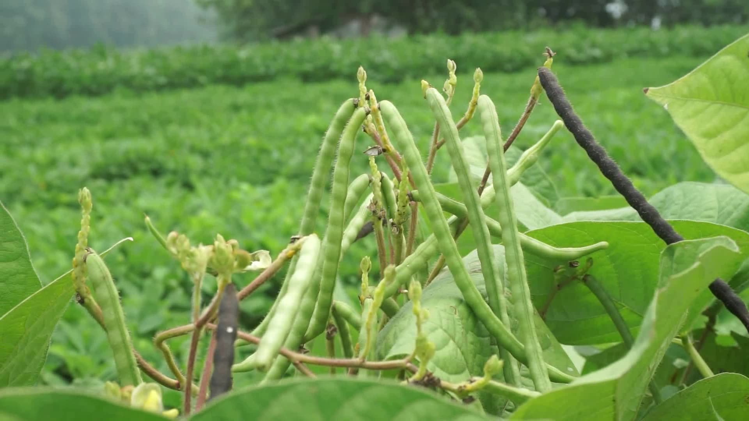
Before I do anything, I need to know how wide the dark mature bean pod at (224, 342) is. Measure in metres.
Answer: Around 0.005 metres
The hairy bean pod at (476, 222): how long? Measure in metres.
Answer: Around 0.101 metres
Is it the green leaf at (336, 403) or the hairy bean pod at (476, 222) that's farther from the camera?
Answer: The hairy bean pod
